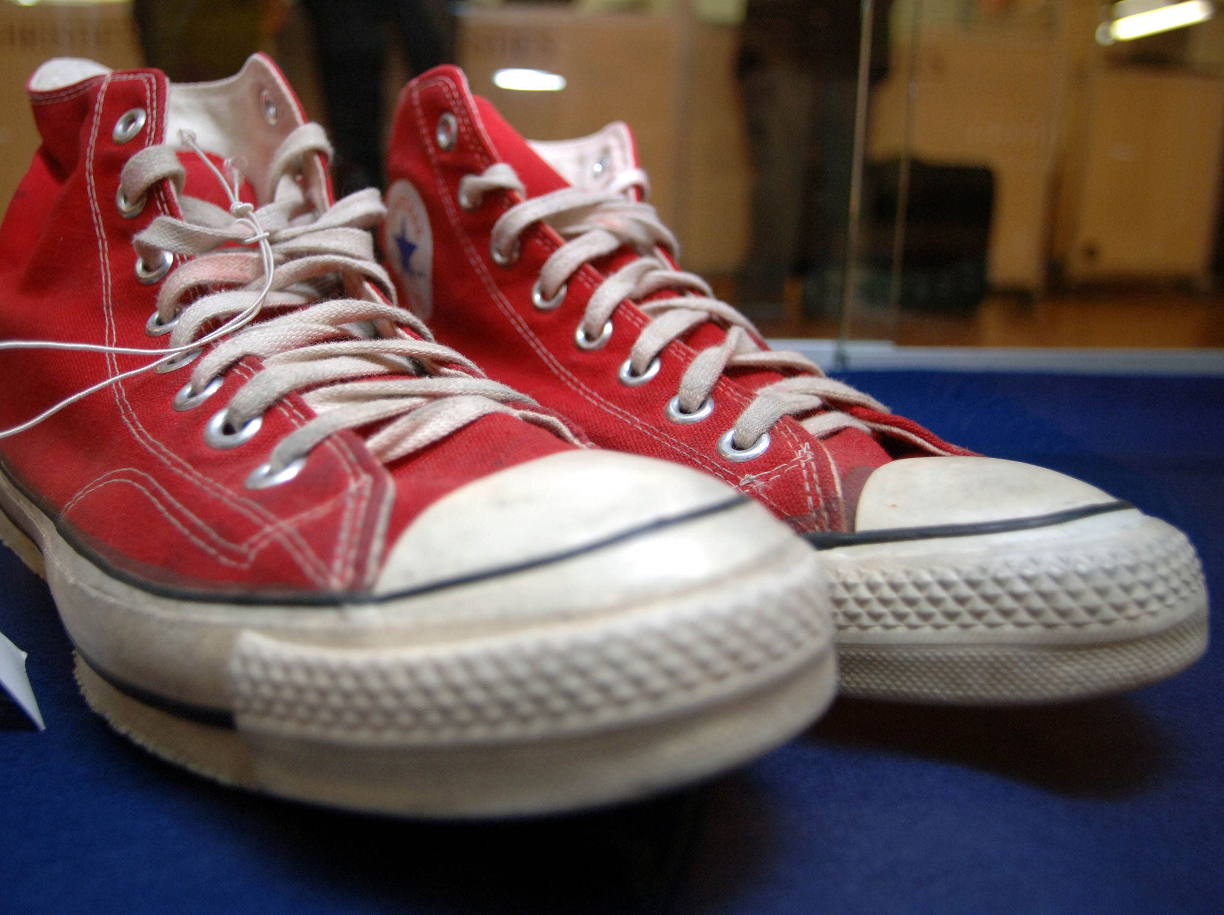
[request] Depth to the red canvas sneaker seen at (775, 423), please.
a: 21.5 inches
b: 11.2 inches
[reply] b
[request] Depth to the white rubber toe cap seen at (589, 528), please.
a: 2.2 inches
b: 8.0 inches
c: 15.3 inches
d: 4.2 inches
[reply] b
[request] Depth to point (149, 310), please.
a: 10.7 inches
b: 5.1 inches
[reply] a
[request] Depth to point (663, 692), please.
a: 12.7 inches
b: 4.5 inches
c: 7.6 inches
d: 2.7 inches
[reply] c
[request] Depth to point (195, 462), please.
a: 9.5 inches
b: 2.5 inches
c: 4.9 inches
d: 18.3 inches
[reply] a
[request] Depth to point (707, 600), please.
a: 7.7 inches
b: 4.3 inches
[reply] a
